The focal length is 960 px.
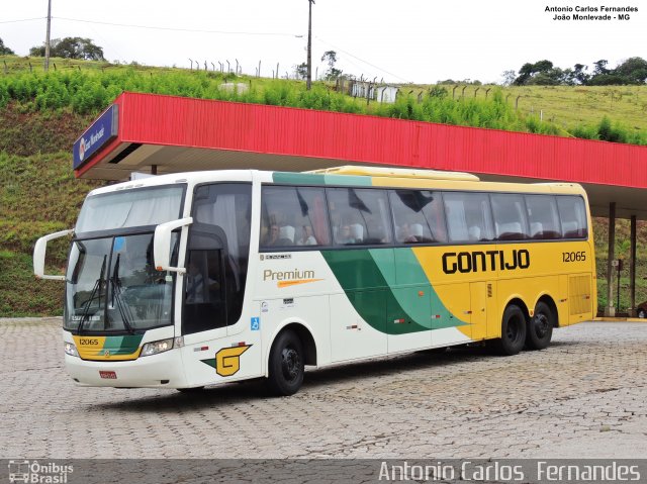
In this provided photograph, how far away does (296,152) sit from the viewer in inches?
1024

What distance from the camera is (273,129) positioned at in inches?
1008

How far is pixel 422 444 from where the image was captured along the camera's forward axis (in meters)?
9.14

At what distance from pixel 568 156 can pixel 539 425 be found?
23033mm

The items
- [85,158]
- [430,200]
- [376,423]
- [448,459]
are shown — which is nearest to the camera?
[448,459]

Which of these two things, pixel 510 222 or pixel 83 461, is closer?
pixel 83 461

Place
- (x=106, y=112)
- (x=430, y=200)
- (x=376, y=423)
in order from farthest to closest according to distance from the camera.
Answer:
1. (x=106, y=112)
2. (x=430, y=200)
3. (x=376, y=423)

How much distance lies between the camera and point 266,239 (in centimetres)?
1328

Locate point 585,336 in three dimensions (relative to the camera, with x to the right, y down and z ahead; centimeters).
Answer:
(627, 227, 2297)

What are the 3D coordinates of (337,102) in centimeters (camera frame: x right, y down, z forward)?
(64, -655, 4512)

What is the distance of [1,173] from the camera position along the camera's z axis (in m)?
54.3

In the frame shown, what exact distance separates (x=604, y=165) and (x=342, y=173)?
19.4 meters

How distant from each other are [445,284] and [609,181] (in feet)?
58.5

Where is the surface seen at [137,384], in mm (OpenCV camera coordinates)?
(-2307, 1773, 11945)

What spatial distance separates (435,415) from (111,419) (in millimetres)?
3915

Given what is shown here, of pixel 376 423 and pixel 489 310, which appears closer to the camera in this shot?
pixel 376 423

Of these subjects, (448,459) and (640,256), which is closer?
(448,459)

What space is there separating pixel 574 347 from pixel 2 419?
11920 millimetres

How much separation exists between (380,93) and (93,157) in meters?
39.7

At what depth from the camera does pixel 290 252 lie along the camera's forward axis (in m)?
13.7

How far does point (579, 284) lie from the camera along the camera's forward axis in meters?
20.0

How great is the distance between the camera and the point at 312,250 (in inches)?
555

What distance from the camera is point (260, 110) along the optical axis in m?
25.4
